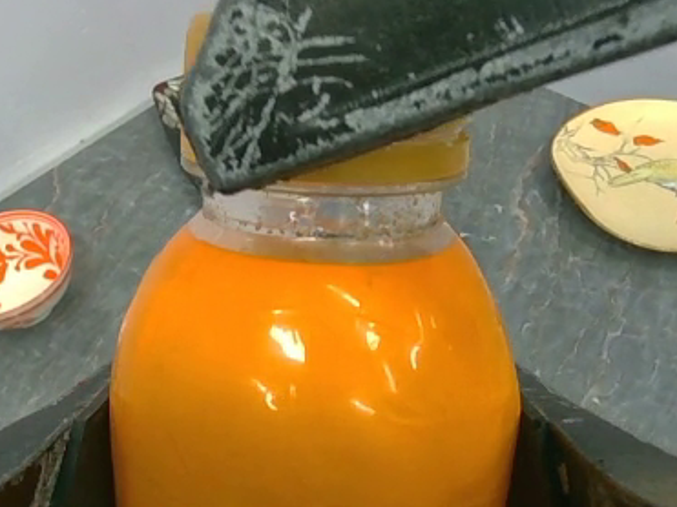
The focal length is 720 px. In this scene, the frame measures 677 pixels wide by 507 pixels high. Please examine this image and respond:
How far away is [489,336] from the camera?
0.335 ft

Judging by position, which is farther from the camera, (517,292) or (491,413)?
(517,292)

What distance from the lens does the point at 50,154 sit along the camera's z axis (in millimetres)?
745

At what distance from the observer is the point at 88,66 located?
74.8cm

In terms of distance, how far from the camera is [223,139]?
81 mm

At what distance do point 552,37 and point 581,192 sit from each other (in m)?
0.61

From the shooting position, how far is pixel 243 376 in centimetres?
8.7

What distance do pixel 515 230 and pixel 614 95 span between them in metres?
0.25

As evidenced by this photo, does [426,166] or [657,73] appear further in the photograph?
[657,73]

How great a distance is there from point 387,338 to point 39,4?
2.296 feet

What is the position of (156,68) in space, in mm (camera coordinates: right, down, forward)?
(-208, -211, 814)

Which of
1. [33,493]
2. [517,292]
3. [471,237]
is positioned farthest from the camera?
[471,237]

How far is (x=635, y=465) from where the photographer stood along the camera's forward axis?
84 mm

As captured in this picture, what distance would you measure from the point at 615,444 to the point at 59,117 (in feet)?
2.47

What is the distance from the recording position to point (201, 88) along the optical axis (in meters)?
0.08

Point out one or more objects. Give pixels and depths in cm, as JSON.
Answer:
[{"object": "orange bottle", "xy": [312, 360], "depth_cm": 8.7}]

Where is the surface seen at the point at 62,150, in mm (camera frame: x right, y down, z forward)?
(-292, -109, 751)

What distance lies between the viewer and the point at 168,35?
0.81 metres
